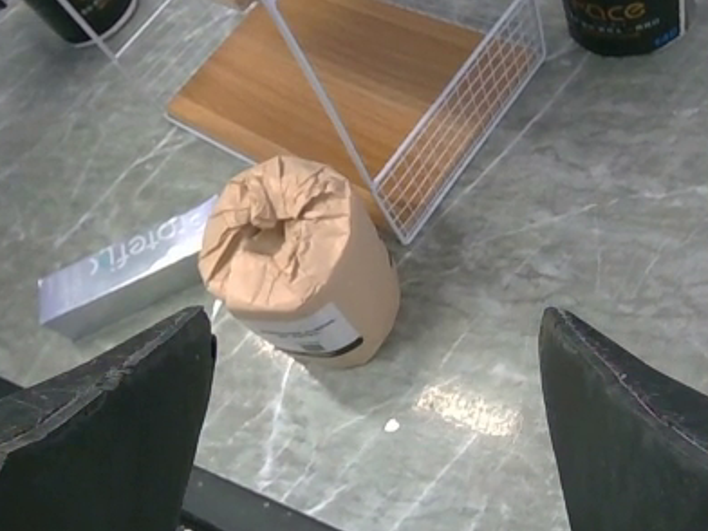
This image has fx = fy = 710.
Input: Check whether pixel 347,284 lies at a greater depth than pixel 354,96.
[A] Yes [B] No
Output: B
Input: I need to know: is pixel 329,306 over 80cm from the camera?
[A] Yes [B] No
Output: B
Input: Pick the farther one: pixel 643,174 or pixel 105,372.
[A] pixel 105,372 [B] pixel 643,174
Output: B
